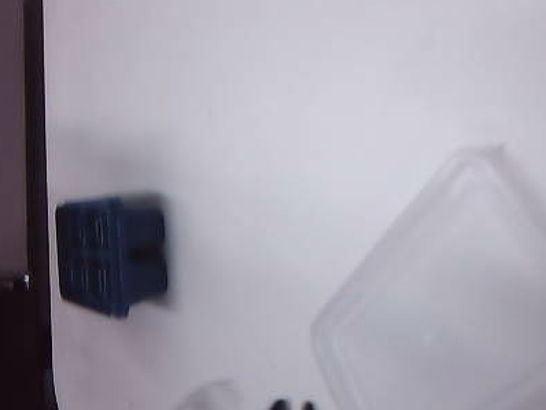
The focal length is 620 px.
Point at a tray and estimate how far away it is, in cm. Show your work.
Pixel: (110, 255)
Endpoints: (108, 197), (117, 317)
Size in the image = √((117 - 108)² + (317 - 197)²) = 120 px
Actual size ≈ 6.8 cm
Depth = focal length · actual size / size in the image = 620 · 6.8 / 120 = 35.1 cm
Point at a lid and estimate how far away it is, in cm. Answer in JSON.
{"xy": [480, 322], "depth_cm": 18.9}
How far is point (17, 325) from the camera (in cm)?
162.6
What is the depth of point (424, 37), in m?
0.205
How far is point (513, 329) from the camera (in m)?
0.179
